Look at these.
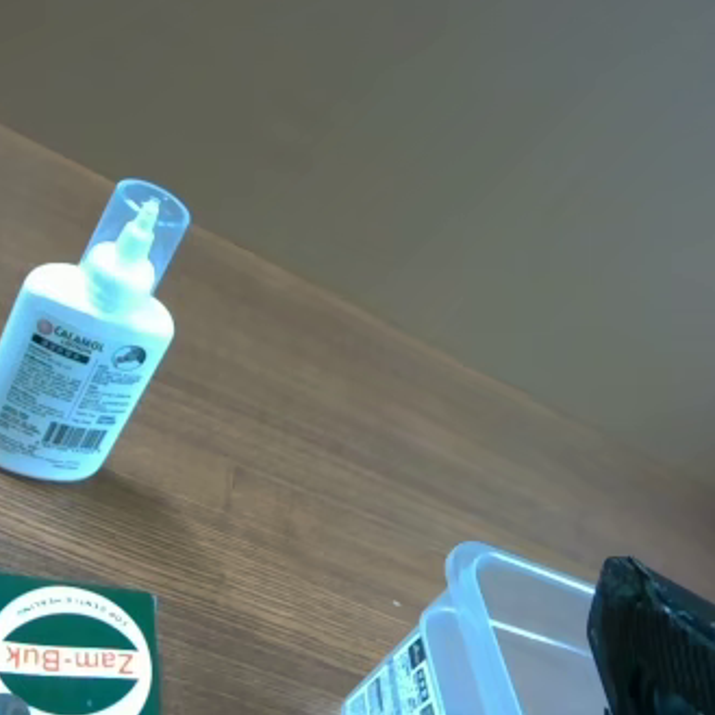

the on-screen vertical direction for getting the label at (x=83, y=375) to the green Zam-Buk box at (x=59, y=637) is down
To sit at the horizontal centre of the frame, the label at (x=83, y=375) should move right.
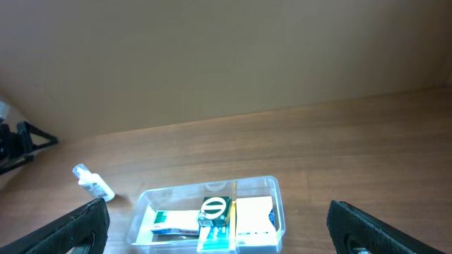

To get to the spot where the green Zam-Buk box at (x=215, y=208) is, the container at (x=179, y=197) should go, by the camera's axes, 0.09 m to the right, 0.01 m down and 0.04 m back.
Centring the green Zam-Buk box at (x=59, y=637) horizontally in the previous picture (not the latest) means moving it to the right.
